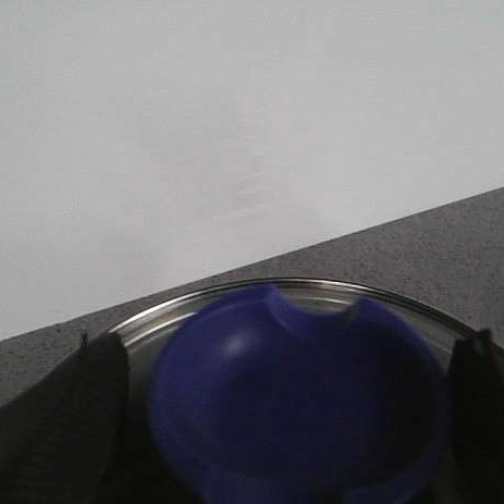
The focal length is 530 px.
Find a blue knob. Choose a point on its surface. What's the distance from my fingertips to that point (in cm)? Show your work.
Where the fingertips would meet: pixel (288, 373), depth ~ 11.6 cm
Blue knob: pixel (283, 405), depth ~ 11.2 cm
Ahead = object depth - fingertip depth = 11.2 - 11.6 = -0.4 cm
Right of the fingertips ~ -0.1 cm
Down from the fingertips ~ 0.5 cm
Total distance = sqrt(ahead**2 + right**2 + down**2) = sqrt((-0.4)**2 + (-0.1)**2 + 0.5**2) = 0.6 cm
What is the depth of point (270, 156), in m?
0.402
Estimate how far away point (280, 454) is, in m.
0.103
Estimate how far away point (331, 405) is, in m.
0.112
